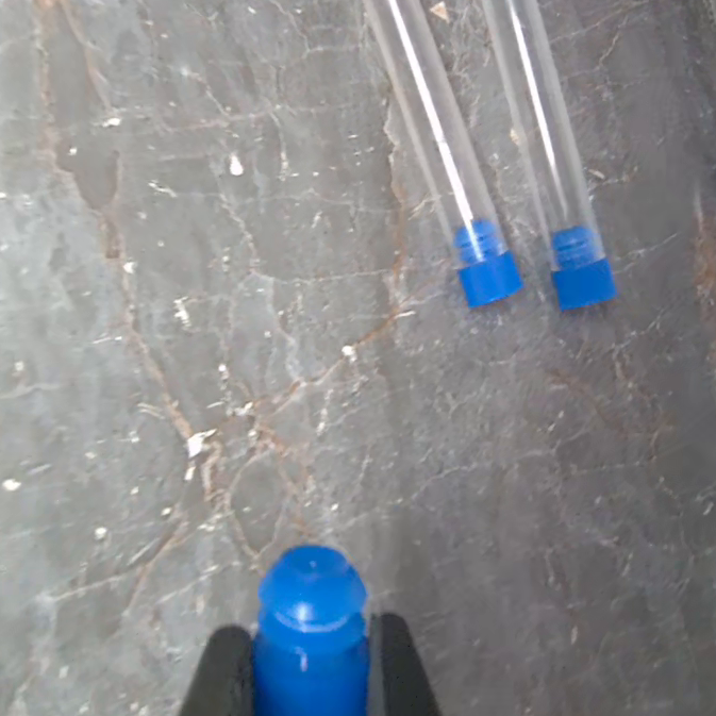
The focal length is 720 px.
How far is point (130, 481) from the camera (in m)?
0.19
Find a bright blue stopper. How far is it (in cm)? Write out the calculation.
Pixel: (310, 670)
Edge pixels: (255, 662), (368, 659)
Size in pixels = sqrt((368 - 255)**2 + (662 - 659)**2) = 113 px
Physical size ~ 1.4 cm
Distance = focal length * physical size / size in pixels = 720 * 1.4 / 113 = 8.9 cm
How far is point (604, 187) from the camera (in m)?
0.22
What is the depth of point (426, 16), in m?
0.21
